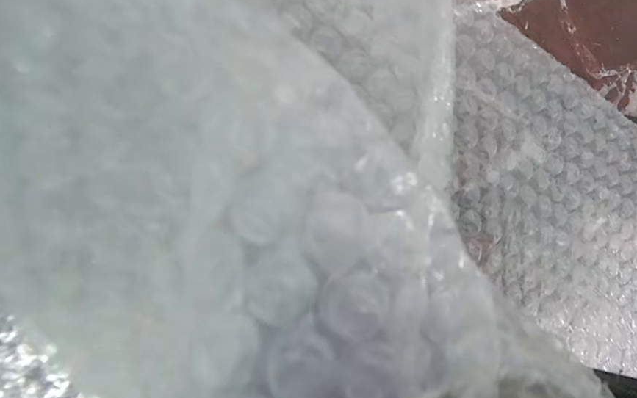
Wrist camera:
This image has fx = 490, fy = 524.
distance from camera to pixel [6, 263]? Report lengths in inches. 6.0
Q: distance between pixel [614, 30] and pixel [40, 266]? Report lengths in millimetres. 224
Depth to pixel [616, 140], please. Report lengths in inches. 8.1
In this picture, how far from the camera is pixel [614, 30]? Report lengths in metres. 0.197
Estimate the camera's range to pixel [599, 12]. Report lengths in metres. 0.193
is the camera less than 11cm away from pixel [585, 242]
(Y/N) N
